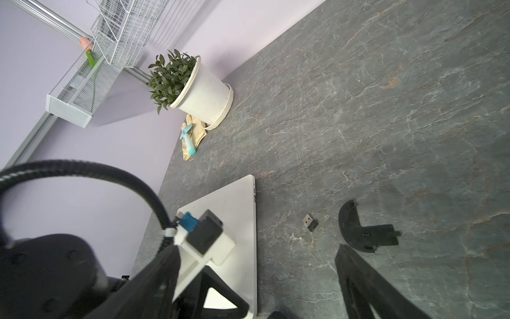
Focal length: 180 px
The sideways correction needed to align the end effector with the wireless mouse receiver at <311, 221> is 0.075m to the right.
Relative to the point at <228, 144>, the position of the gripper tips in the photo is lower.
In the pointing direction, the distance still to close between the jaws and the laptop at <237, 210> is 0.201m.
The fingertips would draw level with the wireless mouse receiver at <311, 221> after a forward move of 0.122m.
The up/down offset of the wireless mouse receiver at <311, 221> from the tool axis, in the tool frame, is 0.100m down.
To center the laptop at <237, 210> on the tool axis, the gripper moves 0.039m to the left and 0.154m down.
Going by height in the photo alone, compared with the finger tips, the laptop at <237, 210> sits higher.
